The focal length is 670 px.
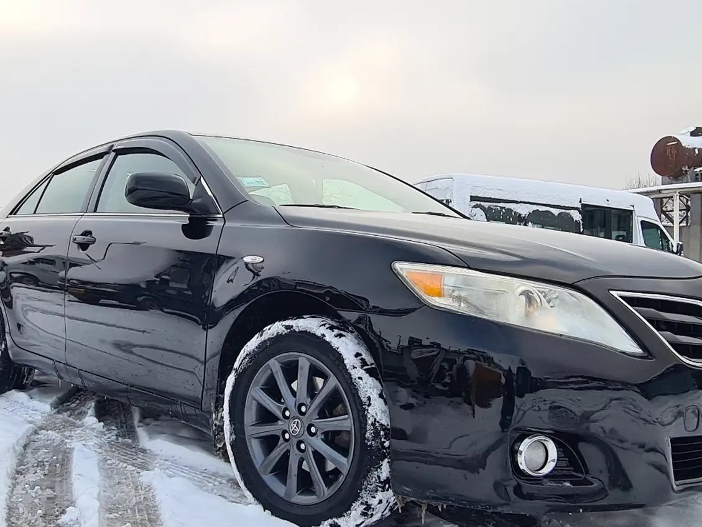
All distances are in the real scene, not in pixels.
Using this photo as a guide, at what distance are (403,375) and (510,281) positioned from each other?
0.42 metres

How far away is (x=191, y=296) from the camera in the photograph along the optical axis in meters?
2.62

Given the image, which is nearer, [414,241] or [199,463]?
[414,241]

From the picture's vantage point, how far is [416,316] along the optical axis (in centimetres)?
201

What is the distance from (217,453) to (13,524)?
938 mm

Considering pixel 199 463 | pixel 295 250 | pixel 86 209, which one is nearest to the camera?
pixel 295 250

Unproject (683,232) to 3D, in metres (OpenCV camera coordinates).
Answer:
(9.55, -0.90, 20.08)

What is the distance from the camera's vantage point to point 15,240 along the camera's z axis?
394 centimetres

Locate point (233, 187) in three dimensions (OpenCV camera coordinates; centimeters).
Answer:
(-50, -32, 277)

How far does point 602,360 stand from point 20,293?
10.6 feet

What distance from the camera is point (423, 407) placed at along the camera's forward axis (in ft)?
6.48

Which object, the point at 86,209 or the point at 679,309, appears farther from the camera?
the point at 86,209

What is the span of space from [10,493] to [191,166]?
1.52 meters

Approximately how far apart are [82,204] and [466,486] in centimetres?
260

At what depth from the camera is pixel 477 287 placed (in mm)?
2013

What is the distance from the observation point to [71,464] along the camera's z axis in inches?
111

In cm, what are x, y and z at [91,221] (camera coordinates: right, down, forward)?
(-134, -22, 333)

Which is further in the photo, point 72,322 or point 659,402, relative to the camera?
point 72,322

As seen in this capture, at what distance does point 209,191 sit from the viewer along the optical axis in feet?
9.13

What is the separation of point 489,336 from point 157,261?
1.52m

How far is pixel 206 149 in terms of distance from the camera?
302 cm

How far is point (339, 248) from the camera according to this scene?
7.34ft

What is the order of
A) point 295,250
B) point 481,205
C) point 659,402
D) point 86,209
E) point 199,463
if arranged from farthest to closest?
point 481,205 > point 86,209 > point 199,463 > point 295,250 > point 659,402
